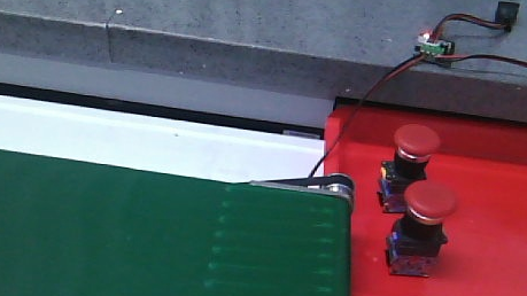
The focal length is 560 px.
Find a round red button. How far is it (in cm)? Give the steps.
Position in the image: (418, 140)
Edges: (394, 139), (439, 139)
Size in the image = 439 − 394 = 45 px
Physical size ≈ 3.6 cm
Distance from the camera = focal length × physical size ÷ size in the image = 560 × 3.6 ÷ 45 = 44.8 cm
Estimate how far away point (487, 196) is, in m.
0.54
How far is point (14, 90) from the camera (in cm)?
60.1
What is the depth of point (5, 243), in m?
0.36
